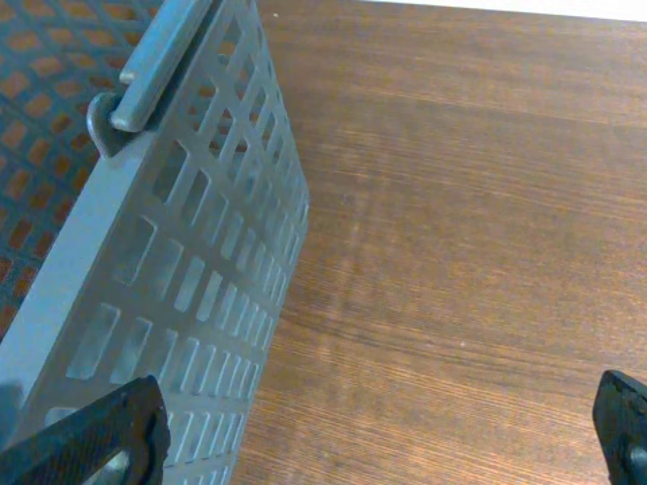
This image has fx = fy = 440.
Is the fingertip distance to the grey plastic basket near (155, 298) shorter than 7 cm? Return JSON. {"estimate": false}
